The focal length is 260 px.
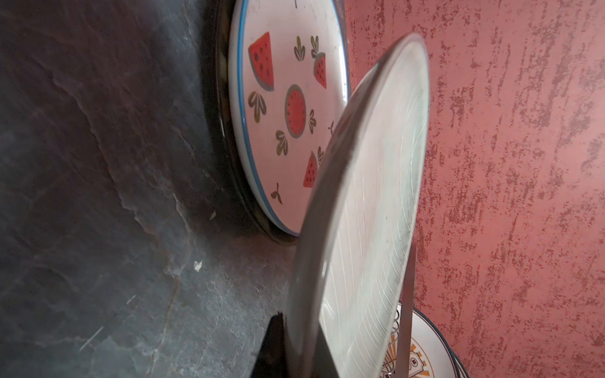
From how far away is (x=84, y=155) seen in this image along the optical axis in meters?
0.096

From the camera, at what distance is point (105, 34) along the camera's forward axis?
0.099m

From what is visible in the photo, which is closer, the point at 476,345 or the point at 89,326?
the point at 89,326

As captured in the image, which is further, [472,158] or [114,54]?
[472,158]

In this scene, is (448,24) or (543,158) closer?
(448,24)

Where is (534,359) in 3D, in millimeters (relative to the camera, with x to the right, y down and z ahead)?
(568, 389, 660)

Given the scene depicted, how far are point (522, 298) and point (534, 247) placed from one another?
0.466 feet

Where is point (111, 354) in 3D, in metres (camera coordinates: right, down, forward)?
(-0.083, 0.067, 0.110)

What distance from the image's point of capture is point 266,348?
7.7 cm

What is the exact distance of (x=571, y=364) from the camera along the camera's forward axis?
0.625m

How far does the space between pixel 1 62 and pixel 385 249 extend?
21.7cm

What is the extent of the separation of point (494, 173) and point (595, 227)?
17.3 cm

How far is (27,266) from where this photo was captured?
0.084 meters

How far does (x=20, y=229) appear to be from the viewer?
0.081 meters

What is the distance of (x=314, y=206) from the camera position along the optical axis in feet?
0.239

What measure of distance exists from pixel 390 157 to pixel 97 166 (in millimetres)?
153

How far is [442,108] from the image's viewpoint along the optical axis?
43.9 cm
